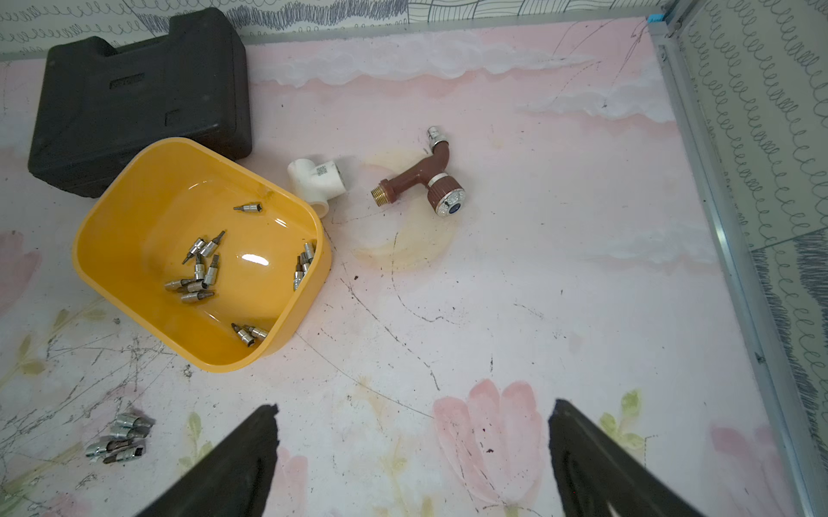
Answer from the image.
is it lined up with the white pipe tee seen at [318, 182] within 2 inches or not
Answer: No
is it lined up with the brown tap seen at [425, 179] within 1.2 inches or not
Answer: Yes
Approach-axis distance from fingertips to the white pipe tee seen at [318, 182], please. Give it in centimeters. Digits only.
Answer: 25.9
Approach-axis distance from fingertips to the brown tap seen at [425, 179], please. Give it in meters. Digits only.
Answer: 0.270
